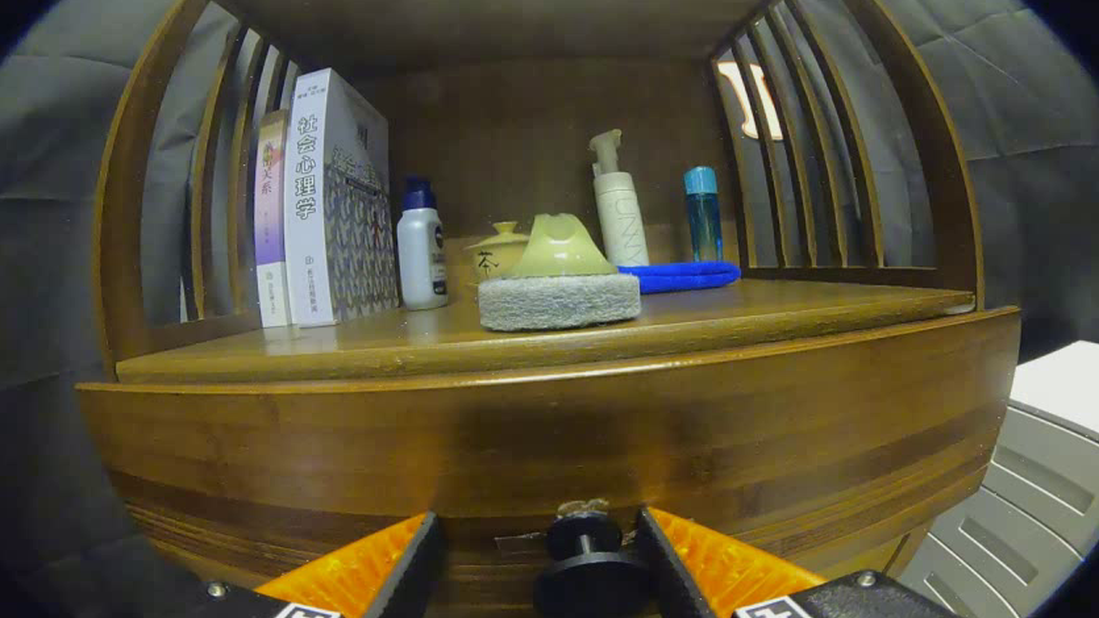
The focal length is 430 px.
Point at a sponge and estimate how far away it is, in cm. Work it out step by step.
Position in the image: (531, 303)
Opposite edges: (479, 305), (640, 298)
Span in pixels = sqrt((640 - 479)^2 + (305 - 298)^2) = 161 px
Actual span: about 7.0 cm
Depth = focal length * actual span / span in pixels = 430 * 7.0 / 161 = 18.7 cm
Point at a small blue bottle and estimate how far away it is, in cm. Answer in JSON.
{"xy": [700, 178], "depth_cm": 39.4}
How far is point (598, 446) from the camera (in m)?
0.14
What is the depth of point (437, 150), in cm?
47.9
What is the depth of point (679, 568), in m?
0.10
